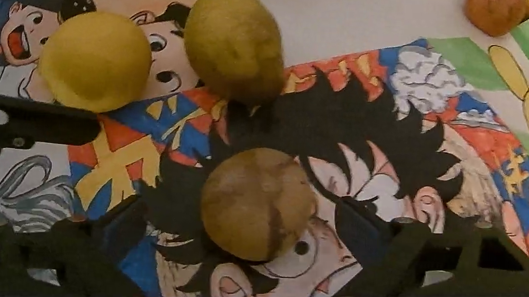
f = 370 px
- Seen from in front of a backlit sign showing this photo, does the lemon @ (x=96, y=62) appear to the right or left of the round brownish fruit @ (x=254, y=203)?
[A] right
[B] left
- B
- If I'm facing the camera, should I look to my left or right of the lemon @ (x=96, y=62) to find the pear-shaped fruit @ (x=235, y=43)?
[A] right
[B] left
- B
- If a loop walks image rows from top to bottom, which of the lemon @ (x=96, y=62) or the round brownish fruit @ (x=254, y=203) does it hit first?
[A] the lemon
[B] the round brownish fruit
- A
